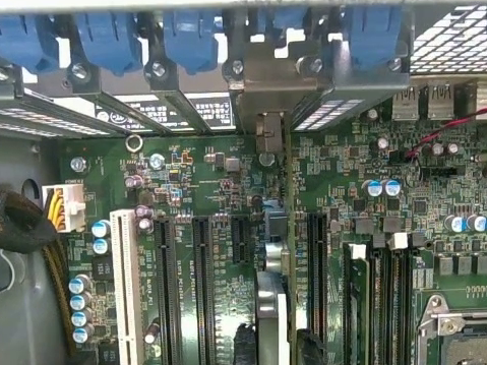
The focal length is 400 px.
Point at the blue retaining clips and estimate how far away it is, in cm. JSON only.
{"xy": [194, 36], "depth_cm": 8.9}
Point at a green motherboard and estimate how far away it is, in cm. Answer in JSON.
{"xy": [407, 214], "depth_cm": 21.8}
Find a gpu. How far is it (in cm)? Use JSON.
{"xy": [272, 324], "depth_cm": 14.5}
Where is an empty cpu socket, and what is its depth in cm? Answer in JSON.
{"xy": [483, 356], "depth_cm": 22.5}
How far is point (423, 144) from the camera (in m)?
0.213
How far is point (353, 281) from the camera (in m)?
0.213
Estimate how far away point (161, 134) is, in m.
0.210
